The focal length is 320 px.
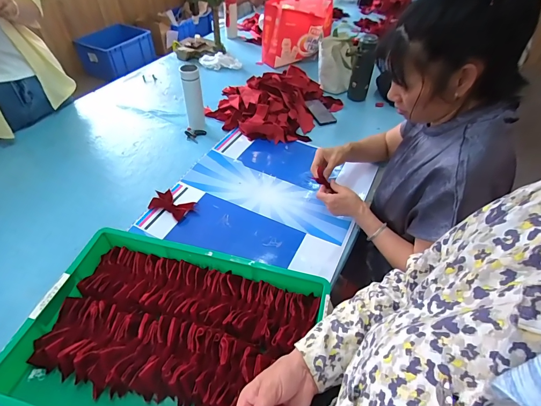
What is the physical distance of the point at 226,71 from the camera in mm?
1582

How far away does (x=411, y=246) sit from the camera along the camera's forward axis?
762mm

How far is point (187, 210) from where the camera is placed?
90.7 centimetres

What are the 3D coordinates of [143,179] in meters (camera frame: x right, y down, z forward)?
(-0.406, -0.076, 1.008)

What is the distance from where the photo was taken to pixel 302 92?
130.2cm

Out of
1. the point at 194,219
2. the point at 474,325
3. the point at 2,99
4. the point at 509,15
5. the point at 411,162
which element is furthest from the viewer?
the point at 2,99

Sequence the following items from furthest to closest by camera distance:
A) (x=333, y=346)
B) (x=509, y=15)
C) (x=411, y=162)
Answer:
1. (x=411, y=162)
2. (x=509, y=15)
3. (x=333, y=346)

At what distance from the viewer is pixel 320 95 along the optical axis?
4.548 ft

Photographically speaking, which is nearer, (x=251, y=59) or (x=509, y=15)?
(x=509, y=15)

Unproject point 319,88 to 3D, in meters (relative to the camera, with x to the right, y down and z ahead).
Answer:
(0.216, -0.501, 1.389)

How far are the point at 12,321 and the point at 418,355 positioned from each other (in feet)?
2.702

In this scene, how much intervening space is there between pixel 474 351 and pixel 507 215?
4.57 inches

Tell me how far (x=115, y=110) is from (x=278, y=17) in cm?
85.0

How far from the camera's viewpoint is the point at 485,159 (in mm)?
597

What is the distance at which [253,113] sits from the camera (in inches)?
46.94

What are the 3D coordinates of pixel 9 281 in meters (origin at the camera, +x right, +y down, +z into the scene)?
(-0.612, 0.183, 0.741)

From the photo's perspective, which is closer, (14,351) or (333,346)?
(333,346)

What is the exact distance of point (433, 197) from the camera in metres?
0.629

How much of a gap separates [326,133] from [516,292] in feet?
3.464

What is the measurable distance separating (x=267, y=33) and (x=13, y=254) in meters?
1.394

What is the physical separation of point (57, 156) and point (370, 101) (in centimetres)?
123.3

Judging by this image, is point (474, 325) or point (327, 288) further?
point (327, 288)

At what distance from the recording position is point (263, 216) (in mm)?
909
